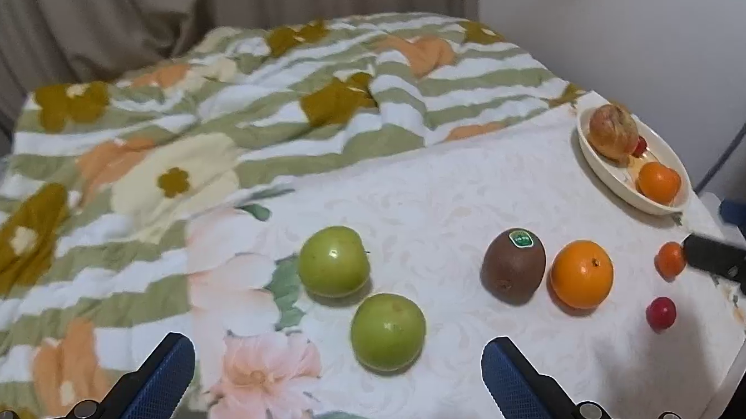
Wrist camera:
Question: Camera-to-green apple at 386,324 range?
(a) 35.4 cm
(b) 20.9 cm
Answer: b

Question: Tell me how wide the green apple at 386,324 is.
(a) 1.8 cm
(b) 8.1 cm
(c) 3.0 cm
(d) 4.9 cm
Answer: d

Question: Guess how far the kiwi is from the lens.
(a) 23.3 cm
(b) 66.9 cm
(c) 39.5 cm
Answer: a

